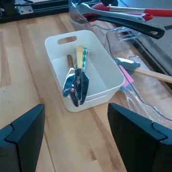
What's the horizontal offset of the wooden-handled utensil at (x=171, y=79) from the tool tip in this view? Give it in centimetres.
Right by 22.8 cm
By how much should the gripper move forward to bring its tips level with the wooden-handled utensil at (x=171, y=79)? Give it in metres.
Approximately 0.234 m
